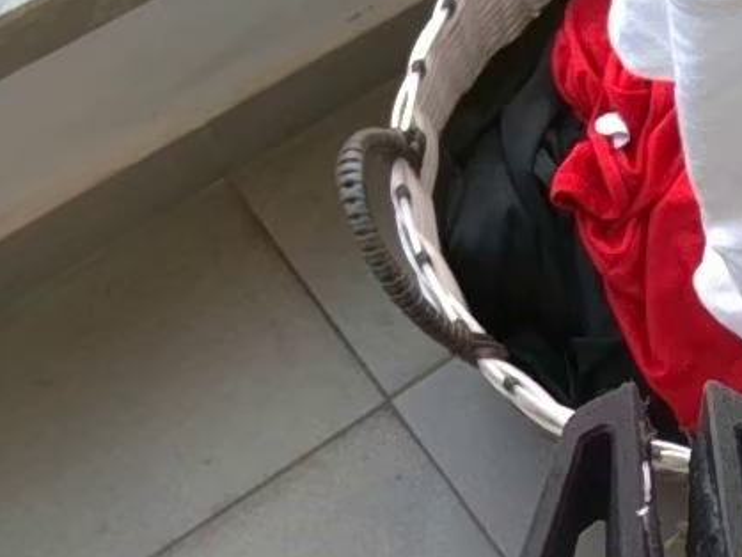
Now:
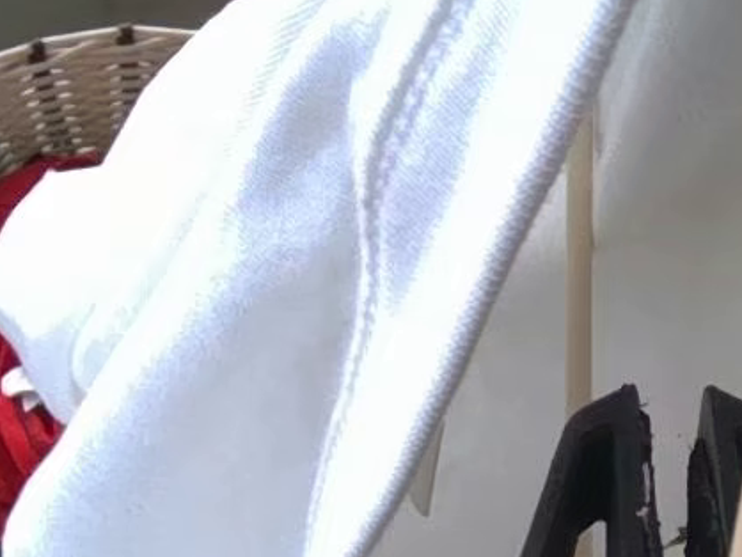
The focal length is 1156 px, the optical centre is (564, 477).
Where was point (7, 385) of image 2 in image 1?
[602, 126]
